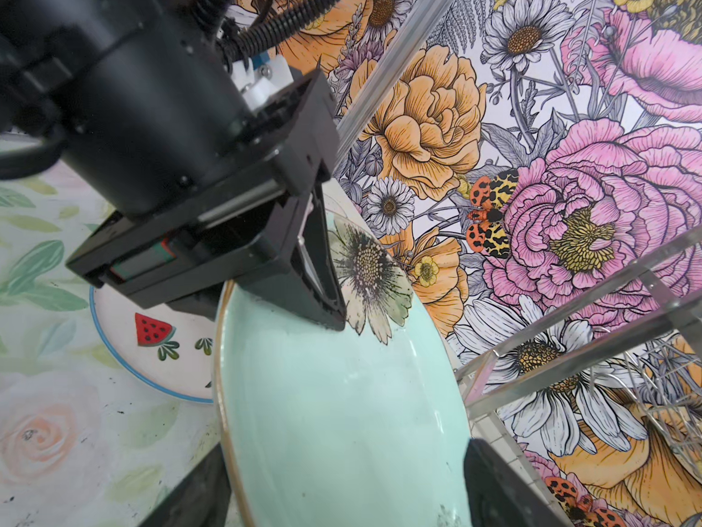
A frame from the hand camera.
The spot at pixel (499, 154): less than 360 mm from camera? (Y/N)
N
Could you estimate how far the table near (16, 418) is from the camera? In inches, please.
I'd say 8.5 in.
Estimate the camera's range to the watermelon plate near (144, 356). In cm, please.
26.4 cm from the camera.
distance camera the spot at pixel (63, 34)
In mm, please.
I'd say 72 mm.
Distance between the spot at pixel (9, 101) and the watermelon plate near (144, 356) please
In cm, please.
My estimate is 24.2 cm.
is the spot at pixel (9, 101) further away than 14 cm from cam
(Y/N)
N
